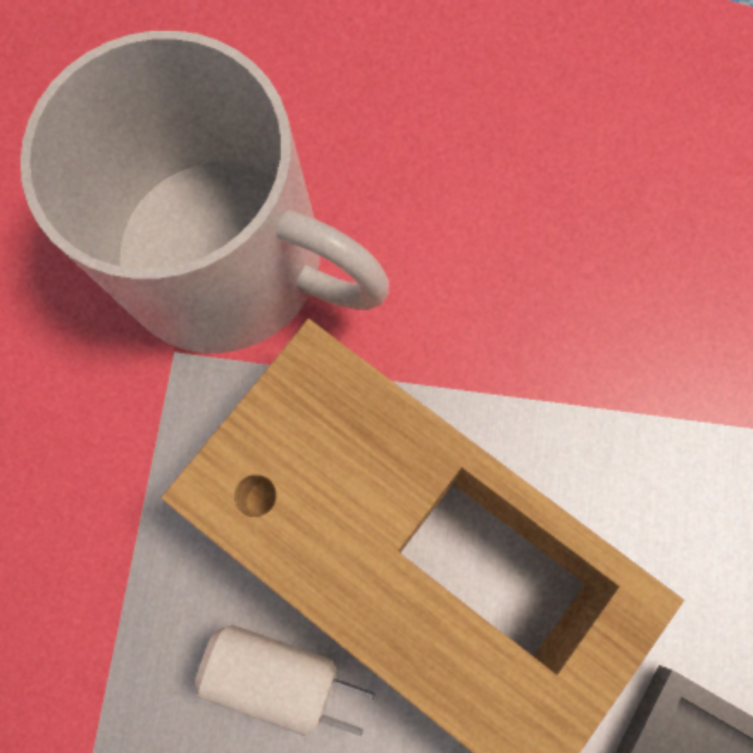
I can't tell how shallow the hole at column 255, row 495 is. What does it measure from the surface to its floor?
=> about 0.8 in
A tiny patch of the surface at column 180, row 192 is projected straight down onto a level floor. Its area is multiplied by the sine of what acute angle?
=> about 90°
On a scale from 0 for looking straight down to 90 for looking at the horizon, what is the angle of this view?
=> about 14°
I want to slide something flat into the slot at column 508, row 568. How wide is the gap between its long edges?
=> about 1.3 in
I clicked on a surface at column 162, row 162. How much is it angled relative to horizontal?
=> about 90°
